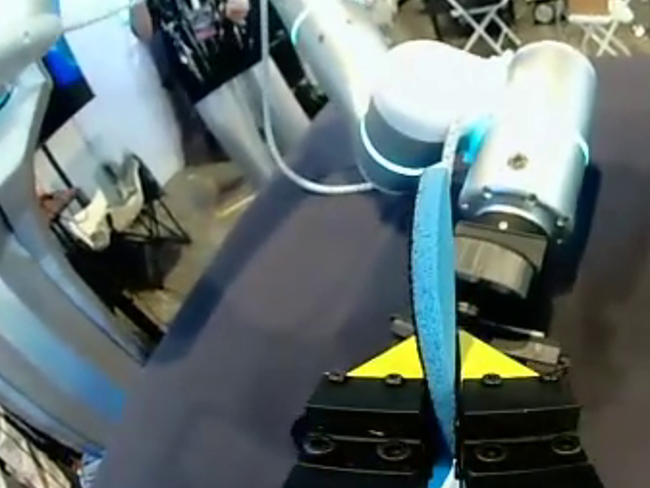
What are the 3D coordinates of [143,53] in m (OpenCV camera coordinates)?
(-1.495, -1.340, 2.672)

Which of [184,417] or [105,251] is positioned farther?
[105,251]

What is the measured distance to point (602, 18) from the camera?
1386mm

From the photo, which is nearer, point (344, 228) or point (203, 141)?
point (344, 228)

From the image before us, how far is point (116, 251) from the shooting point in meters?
2.20

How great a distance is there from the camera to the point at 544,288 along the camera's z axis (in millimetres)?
328

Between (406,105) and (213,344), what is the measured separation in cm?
35.1

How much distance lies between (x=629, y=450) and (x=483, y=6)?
8.409ft

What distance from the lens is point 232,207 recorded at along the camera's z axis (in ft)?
7.79

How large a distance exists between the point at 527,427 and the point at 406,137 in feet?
0.97

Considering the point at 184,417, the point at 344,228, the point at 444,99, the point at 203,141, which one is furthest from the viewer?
the point at 203,141

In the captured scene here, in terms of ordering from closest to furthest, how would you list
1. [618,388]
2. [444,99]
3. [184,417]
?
1. [618,388]
2. [444,99]
3. [184,417]

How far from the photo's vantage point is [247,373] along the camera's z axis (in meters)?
0.42

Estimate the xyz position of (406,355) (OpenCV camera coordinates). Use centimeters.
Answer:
(2.0, 3.0, 10.4)

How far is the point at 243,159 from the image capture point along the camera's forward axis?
1.69m

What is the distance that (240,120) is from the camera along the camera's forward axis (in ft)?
5.19

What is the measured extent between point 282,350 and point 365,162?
218mm

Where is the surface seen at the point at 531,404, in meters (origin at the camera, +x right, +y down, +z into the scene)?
(0.041, 0.036, 0.074)

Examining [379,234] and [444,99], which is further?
[379,234]

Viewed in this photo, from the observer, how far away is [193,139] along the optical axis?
3.12m

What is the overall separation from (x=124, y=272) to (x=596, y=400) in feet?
8.09

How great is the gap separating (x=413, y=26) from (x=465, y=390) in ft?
14.09

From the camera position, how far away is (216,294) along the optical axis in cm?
53.8
